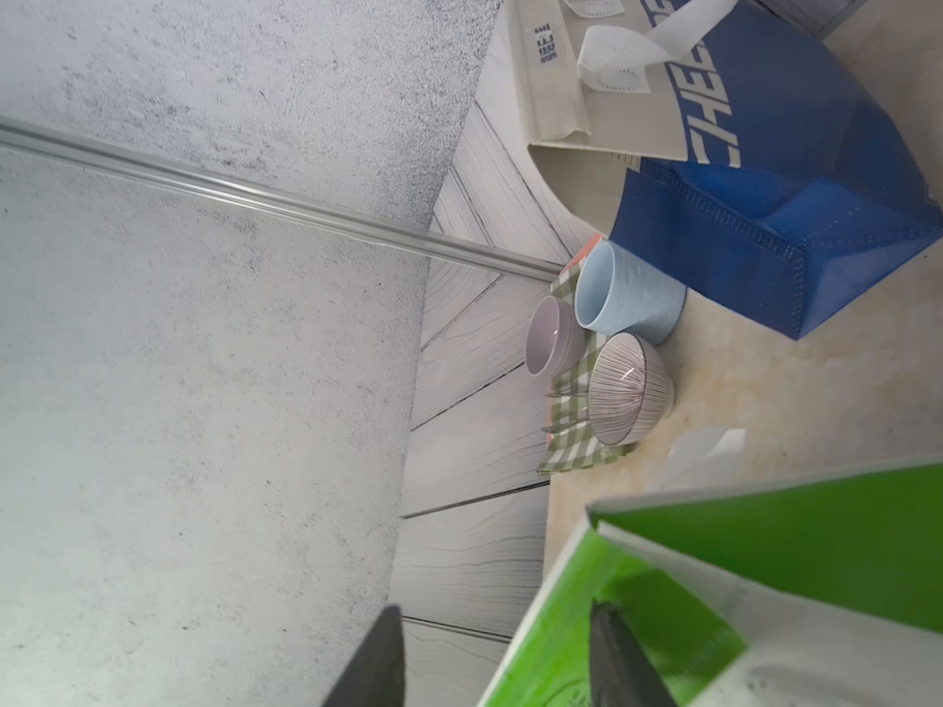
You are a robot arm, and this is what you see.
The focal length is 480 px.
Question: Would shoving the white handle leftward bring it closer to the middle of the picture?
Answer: yes

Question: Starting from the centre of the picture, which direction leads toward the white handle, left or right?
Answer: right

